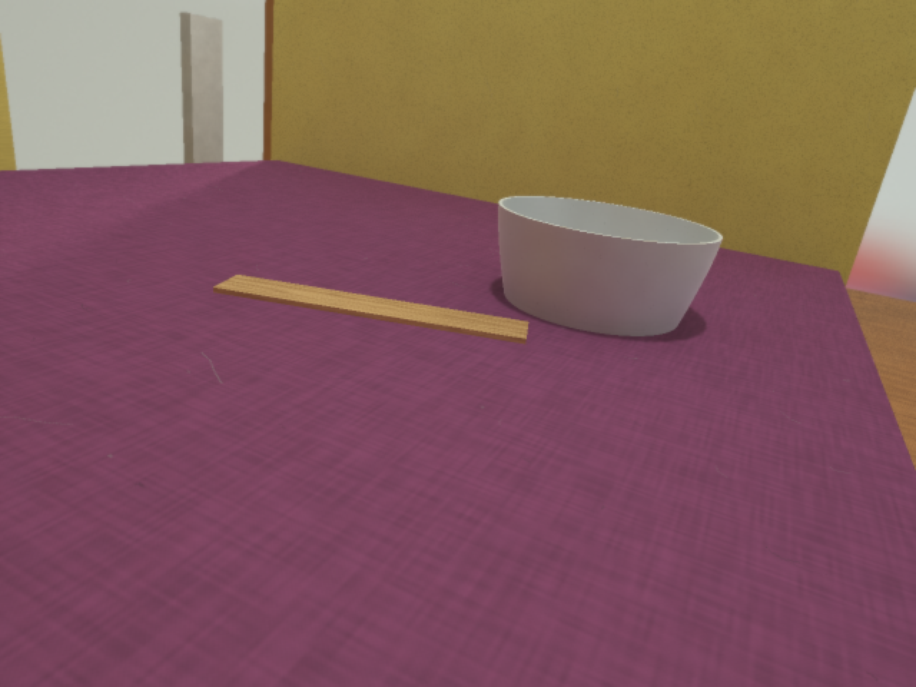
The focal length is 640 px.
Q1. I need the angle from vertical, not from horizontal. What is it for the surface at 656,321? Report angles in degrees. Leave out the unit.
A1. 15

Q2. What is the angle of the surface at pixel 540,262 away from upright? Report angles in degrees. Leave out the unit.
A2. 12

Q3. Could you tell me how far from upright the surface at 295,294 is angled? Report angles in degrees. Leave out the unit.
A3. 89

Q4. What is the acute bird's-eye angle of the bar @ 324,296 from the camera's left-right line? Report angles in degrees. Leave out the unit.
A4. 8

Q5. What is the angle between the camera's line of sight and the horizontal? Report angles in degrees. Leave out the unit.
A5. 21

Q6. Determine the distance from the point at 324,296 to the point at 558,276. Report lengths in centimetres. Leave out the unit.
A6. 15

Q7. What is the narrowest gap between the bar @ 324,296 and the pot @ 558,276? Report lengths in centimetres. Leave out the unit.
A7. 2

